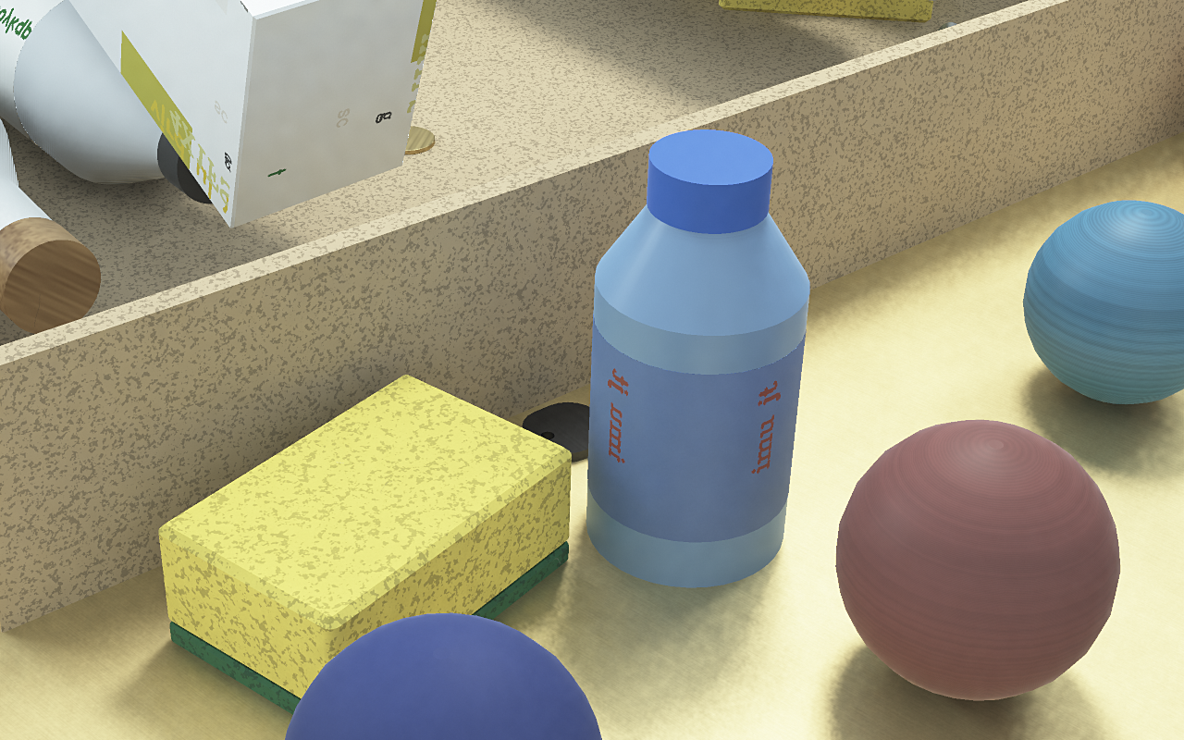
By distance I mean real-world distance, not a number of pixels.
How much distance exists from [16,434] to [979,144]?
13.81 inches

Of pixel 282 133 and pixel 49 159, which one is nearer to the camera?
pixel 282 133

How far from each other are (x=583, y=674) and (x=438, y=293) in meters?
0.116

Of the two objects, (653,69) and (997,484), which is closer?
(997,484)

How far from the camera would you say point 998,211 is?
0.677m

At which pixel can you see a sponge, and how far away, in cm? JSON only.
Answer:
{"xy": [364, 536], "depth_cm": 44.9}

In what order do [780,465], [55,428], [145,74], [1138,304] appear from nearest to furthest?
[55,428], [780,465], [1138,304], [145,74]

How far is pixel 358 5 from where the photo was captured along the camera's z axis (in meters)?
0.532

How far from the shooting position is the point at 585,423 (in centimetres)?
55.0

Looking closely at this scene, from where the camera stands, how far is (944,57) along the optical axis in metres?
0.617

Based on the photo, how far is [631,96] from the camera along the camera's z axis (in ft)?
2.436

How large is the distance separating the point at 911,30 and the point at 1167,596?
373 millimetres

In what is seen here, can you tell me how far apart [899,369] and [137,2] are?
25.9 cm

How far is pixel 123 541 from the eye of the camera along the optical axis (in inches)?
18.99

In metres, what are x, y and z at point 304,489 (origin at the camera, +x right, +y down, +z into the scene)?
(-0.070, 0.029, 0.463)

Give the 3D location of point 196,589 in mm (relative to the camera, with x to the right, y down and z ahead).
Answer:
(-94, 52, 450)

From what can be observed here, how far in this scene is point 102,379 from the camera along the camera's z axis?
45.6cm

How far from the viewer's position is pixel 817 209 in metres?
0.608

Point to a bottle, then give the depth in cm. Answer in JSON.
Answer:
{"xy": [696, 370], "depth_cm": 45.7}
